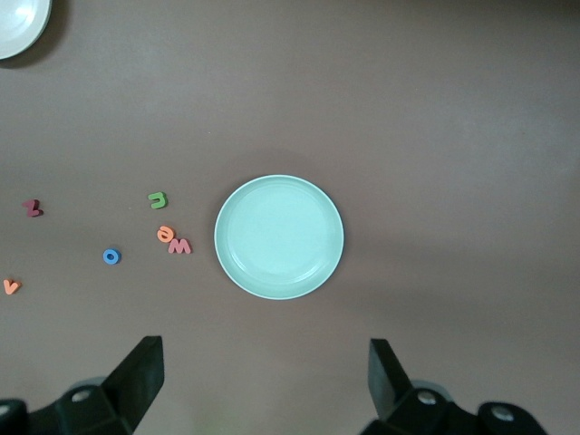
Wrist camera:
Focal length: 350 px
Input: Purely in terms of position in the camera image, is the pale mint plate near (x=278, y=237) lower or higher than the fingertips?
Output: higher
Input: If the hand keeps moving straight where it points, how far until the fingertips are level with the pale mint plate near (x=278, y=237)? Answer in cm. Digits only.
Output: 39.9
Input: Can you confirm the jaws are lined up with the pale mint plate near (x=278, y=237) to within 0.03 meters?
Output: yes
